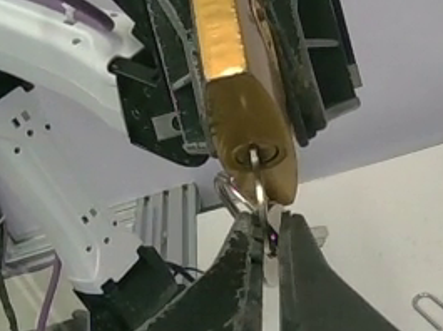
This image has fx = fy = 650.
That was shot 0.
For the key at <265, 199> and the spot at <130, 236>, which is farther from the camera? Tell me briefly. The spot at <130, 236> is further.
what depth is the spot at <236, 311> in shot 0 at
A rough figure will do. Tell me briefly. It's about 9 centimetres away.
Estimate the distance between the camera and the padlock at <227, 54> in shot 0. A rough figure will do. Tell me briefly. 12 centimetres.
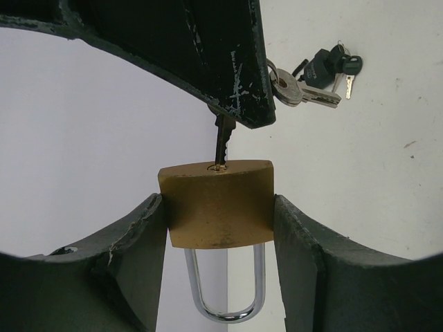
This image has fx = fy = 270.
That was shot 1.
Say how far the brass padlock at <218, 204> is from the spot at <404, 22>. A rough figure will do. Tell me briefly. They're about 40 centimetres apart.
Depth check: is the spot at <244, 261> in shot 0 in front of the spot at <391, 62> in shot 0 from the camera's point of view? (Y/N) Y
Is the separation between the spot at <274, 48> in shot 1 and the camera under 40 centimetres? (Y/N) N
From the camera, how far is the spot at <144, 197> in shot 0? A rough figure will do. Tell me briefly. About 98 centimetres from the camera.
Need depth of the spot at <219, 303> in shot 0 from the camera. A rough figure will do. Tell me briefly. Its depth is about 9 centimetres.
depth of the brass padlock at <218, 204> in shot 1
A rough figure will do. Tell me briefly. The depth is 12 centimetres.
